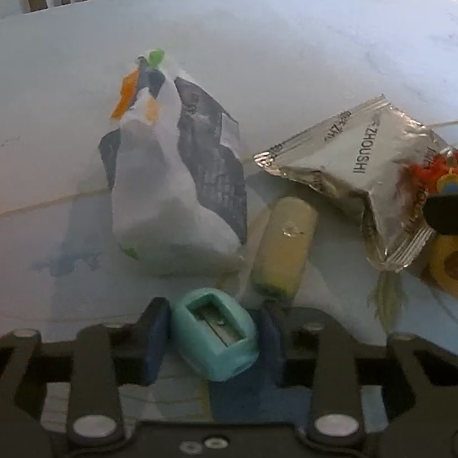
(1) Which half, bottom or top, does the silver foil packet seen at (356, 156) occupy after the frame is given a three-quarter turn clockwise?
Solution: top
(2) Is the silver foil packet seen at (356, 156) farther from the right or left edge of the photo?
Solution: left
